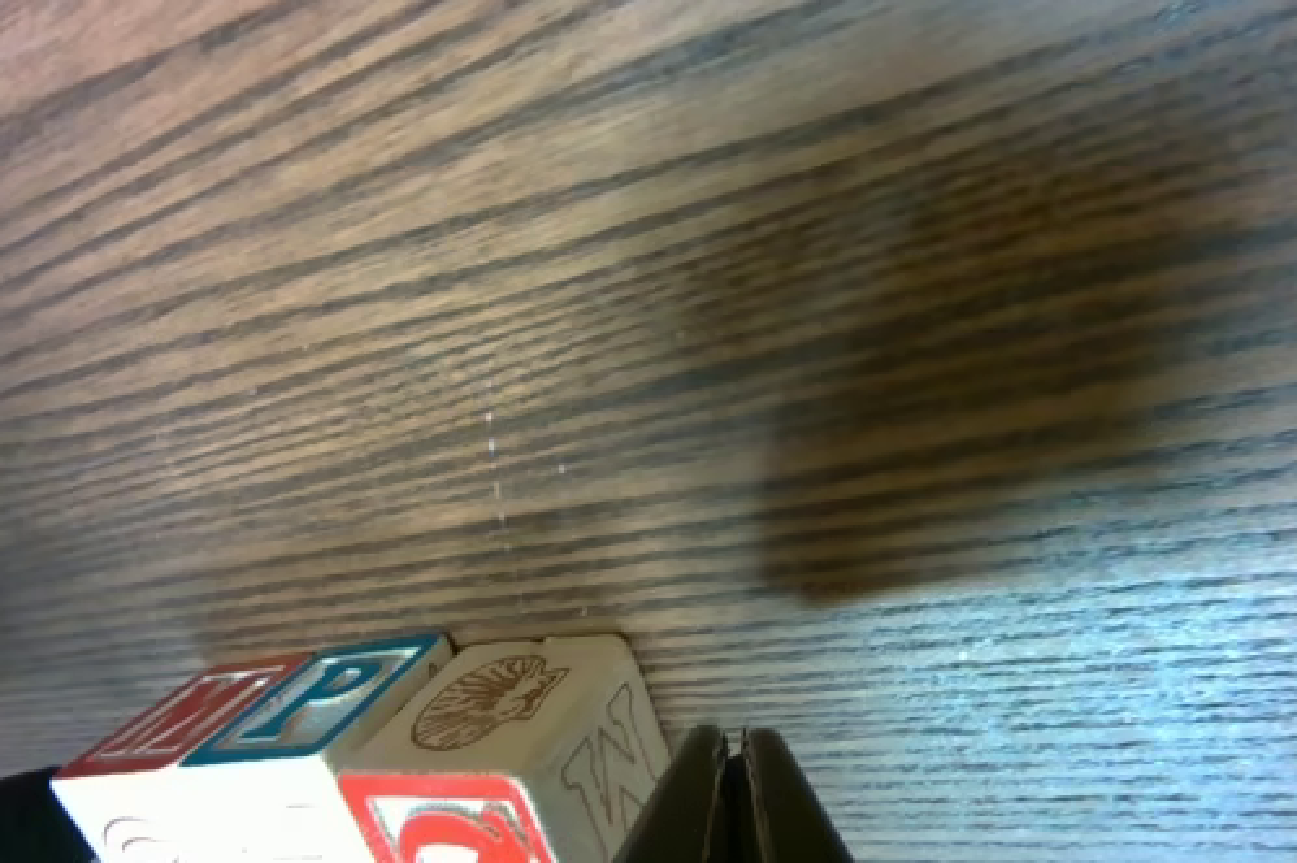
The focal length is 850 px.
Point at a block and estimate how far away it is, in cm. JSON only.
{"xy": [497, 783], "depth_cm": 9.7}
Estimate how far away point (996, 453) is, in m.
0.096
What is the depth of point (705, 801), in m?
0.074
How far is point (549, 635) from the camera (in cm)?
12.7
